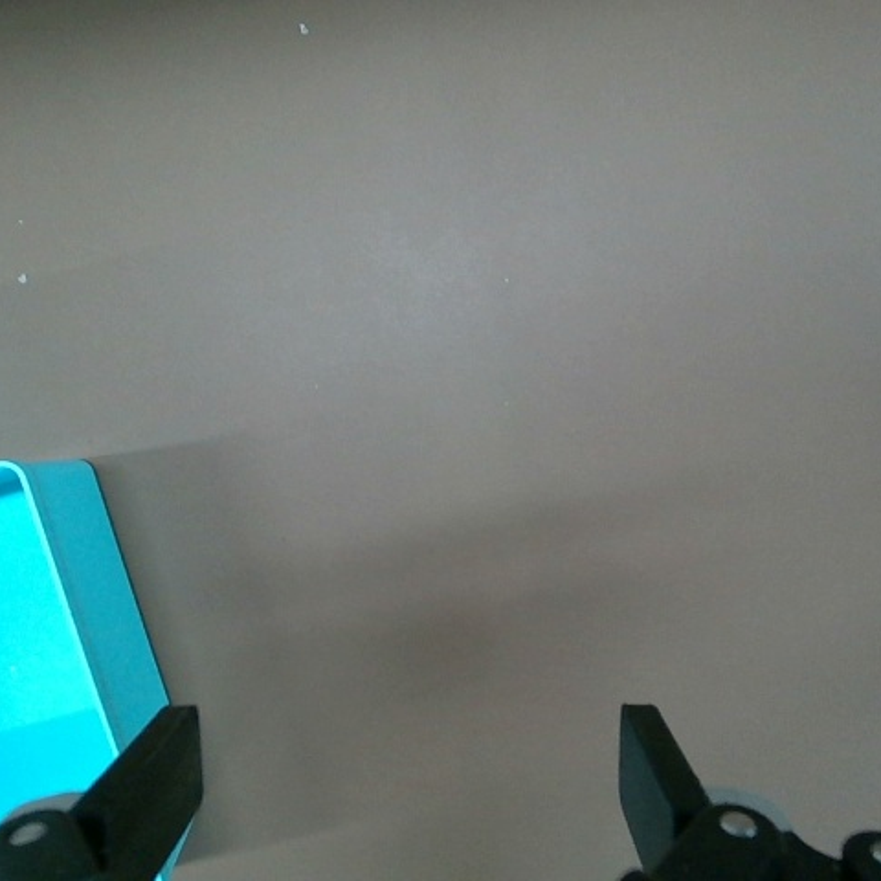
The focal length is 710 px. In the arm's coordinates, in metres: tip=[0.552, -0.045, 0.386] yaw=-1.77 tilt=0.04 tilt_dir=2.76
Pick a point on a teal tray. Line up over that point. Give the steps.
Teal tray: at (66, 551)
Where the gripper would land: (448, 464)
Offset right in the image ≈ -0.258 m
Offset up in the image ≈ -0.043 m
Image right, in the arm's axes = (cos(yaw), sin(yaw)) = (cos(-1.77), sin(-1.77)) = (-0.198, -0.980)
Image up, in the arm's axes = (-sin(yaw), cos(yaw)) = (0.980, -0.198)
Move = offset right · image right + offset up · image up = -0.258 · (-0.198, -0.980) + (-0.043) · (0.980, -0.198) = (0.009, 0.261) m
Goal = tip + move = (0.552, -0.045) + (0.009, 0.261) = (0.561, 0.216) m
Distance to move = √(0.009² + 0.261²) = 0.261 m
Lined up before the move (within 0.02 m)? 0.261 ≥ 0.02, so no
